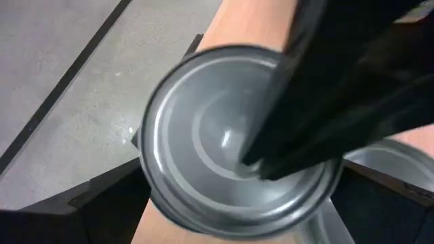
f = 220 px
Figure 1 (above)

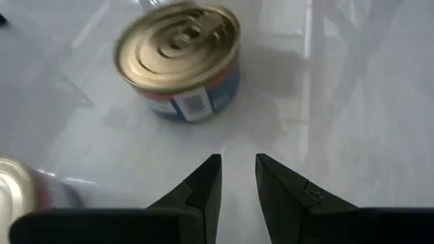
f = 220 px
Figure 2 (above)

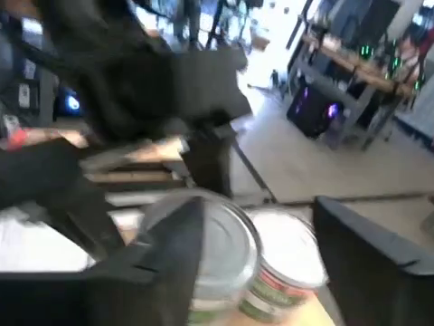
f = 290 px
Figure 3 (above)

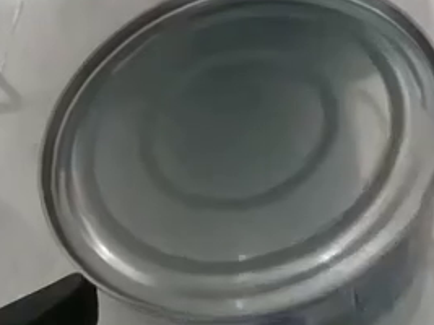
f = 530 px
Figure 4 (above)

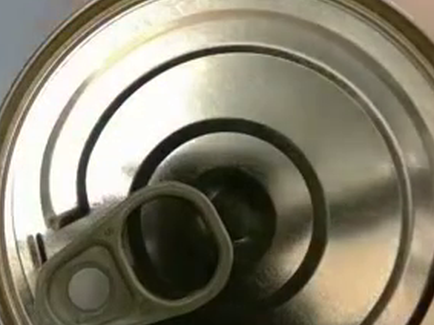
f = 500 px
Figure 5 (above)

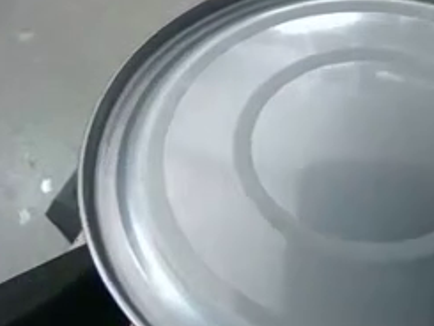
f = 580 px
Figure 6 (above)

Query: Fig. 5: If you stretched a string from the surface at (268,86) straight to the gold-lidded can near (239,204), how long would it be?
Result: 2.3 cm.
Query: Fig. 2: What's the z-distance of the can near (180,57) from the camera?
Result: 14.2 cm.
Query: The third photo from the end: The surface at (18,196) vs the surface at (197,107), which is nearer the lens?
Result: The surface at (197,107).
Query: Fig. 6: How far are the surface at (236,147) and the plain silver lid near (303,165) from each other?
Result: 1.1 cm.
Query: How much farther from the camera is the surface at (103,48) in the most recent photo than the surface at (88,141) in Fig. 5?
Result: 127.4 cm.
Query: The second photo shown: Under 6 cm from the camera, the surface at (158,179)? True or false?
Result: False.
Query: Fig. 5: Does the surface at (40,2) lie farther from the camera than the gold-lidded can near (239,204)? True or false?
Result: True.
